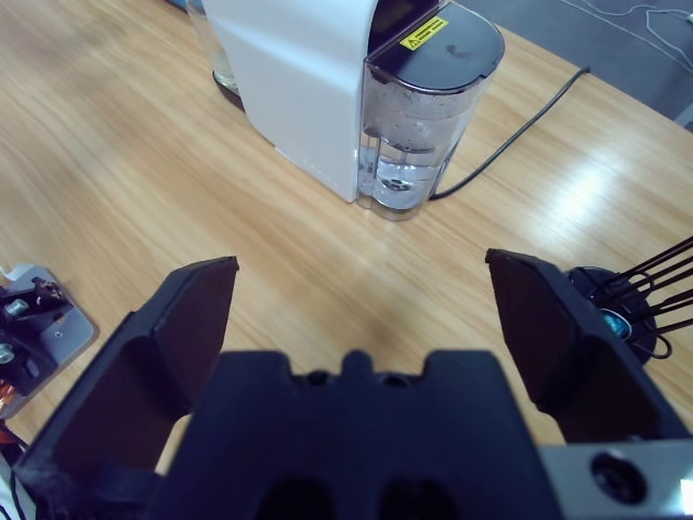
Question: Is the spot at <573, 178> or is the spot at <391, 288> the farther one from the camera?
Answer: The spot at <573, 178>.

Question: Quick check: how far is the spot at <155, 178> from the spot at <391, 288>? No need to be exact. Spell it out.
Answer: Thirty centimetres.

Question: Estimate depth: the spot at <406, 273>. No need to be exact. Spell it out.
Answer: Thirty-four centimetres.

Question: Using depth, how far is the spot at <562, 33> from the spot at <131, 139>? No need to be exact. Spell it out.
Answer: Two hundred twenty-seven centimetres.

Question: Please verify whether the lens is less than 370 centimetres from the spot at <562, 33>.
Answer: Yes.

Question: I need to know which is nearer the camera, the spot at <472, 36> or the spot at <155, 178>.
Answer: The spot at <472, 36>.

